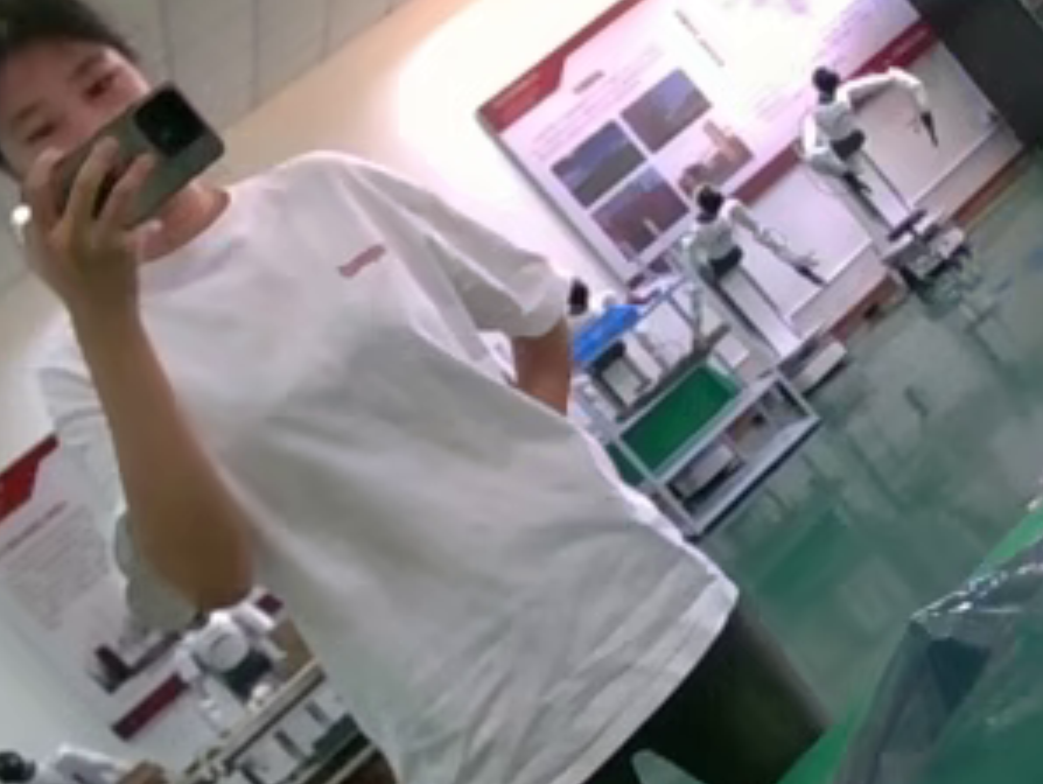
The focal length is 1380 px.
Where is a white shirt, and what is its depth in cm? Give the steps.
Position in the image: (505, 610)
Opposite edges: (274, 170), (596, 768)
Size in pixels = √((596 - 274)² + (768 - 170)²) = 679 px
True size ≈ 66.8 cm
Distance from the camera = focal length × true size / size in pixels = 1380 × 66.8 / 679 = 135.8 cm
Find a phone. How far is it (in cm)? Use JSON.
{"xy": [162, 124], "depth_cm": 112.7}
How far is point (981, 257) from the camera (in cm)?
829.4
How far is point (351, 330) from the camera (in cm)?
130.5
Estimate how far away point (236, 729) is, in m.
6.615
